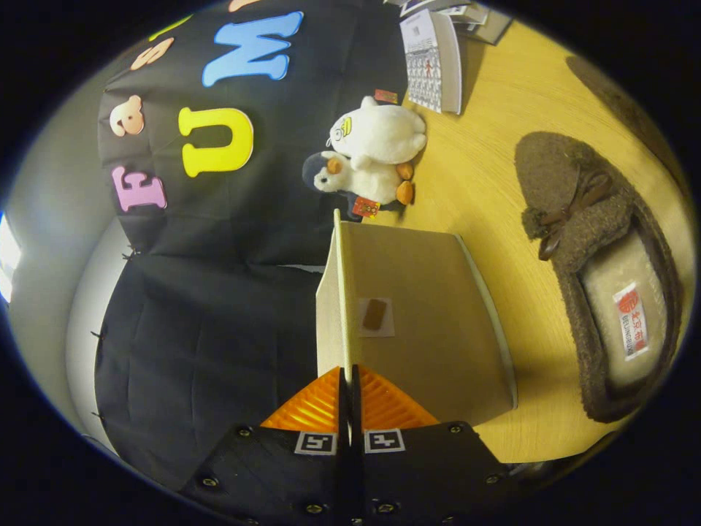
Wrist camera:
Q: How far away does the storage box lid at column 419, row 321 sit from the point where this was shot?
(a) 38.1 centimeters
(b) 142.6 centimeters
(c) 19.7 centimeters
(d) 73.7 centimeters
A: c
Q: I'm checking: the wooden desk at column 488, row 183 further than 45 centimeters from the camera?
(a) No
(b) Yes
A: a
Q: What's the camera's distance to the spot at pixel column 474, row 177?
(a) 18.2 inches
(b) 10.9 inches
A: b
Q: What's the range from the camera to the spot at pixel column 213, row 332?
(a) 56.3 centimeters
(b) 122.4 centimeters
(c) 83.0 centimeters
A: c
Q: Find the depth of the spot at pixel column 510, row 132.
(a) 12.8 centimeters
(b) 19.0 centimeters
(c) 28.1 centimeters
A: b
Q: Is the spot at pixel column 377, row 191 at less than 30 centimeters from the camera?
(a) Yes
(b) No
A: b
